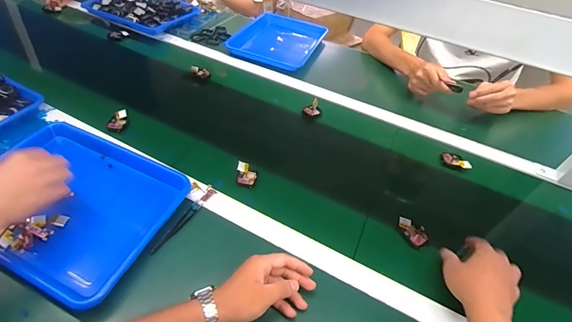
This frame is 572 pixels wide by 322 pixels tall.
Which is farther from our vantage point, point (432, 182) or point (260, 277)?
point (432, 182)

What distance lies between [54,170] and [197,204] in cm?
22.0

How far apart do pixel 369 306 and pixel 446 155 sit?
39.7 centimetres

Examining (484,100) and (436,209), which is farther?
(436,209)

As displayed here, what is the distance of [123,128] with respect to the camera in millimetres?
656

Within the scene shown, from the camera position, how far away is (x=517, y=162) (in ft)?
2.500

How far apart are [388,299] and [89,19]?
115.5cm

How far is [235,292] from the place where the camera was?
40.4cm

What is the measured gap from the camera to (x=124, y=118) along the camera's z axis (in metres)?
0.666

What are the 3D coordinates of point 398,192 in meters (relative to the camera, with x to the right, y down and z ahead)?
(0.393, 0.109, 1.203)

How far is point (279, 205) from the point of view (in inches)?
24.87

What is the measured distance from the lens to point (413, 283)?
1.797ft

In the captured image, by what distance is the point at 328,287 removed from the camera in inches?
19.40

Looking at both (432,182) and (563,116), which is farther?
(432,182)

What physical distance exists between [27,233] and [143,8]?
790 millimetres

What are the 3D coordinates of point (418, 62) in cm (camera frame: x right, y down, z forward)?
(34.8, -26.3, 88.5)

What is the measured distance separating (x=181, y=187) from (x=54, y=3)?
945mm

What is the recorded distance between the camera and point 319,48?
3.383ft

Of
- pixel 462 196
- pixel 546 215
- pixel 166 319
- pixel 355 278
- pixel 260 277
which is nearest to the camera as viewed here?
pixel 166 319

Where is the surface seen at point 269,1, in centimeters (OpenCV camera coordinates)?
(-14.6, -129.4, 255.9)

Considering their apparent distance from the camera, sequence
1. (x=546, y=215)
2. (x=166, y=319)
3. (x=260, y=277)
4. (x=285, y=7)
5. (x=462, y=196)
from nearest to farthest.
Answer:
(x=166, y=319)
(x=260, y=277)
(x=546, y=215)
(x=462, y=196)
(x=285, y=7)

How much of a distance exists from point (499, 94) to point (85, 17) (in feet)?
3.935

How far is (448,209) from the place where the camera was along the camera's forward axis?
1127mm
